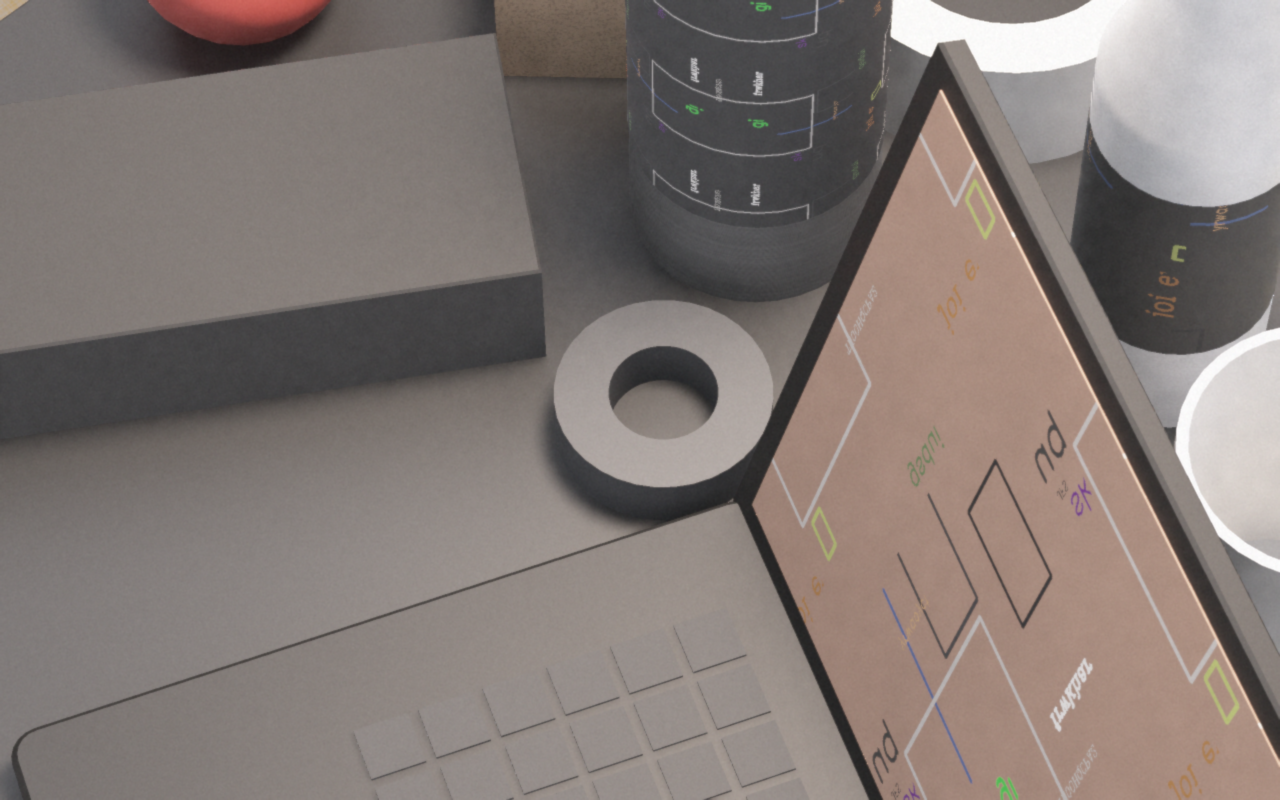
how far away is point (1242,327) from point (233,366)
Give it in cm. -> 29.1
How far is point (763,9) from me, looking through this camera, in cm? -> 112.4
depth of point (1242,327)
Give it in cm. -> 118.8
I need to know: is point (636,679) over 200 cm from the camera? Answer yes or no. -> No.
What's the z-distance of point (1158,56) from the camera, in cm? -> 109.5
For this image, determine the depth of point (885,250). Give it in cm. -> 108.6
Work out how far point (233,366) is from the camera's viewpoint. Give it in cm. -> 121.3
